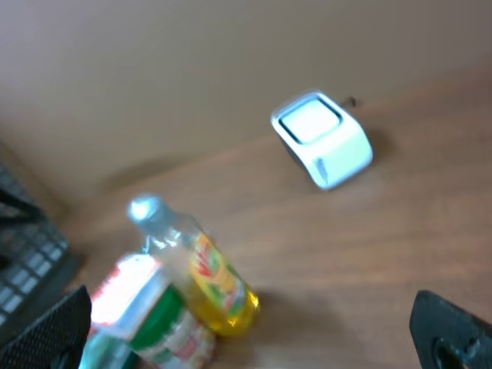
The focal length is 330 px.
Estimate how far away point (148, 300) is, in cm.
29.6
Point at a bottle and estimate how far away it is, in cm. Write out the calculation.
Pixel: (220, 300)
Opposite edges: (171, 280), (215, 245)
Apparent size = sqrt((215 - 171)**2 + (280 - 245)**2) = 56 px
Real size ~ 5.0 cm
Depth = focal length * real size / apparent size = 330 * 5.0 / 56 = 29.5 cm
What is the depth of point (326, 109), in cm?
46.7
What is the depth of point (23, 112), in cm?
83.3
